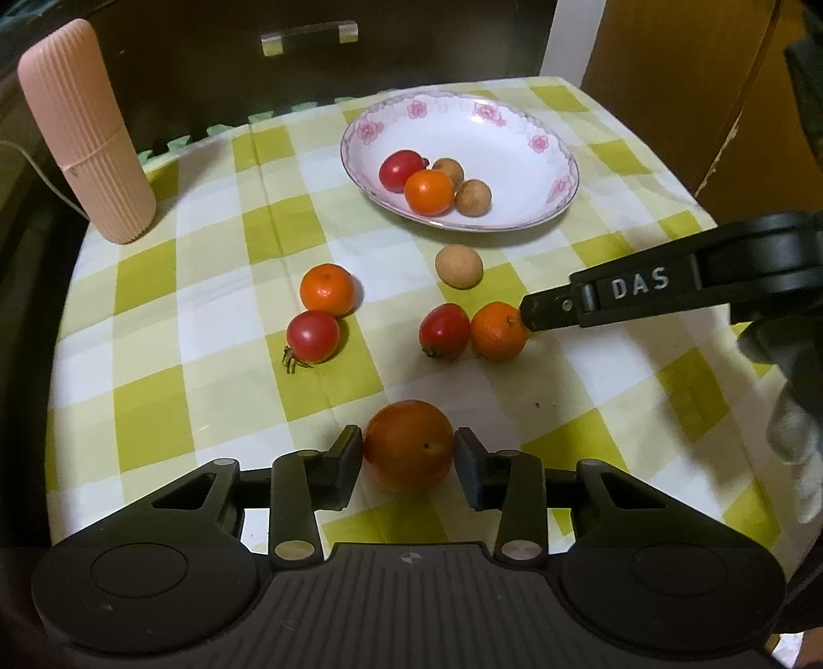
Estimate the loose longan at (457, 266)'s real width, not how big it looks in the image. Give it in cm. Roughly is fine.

3 cm, roughly.

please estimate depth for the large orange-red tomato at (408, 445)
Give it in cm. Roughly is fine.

14 cm.

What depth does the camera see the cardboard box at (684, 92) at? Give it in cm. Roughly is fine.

50 cm, roughly.

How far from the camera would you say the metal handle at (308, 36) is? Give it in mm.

It's about 258 mm away.

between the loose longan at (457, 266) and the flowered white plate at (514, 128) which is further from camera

The flowered white plate, it's more distant.

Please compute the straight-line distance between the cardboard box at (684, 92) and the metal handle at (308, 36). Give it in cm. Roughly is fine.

About 74 cm.

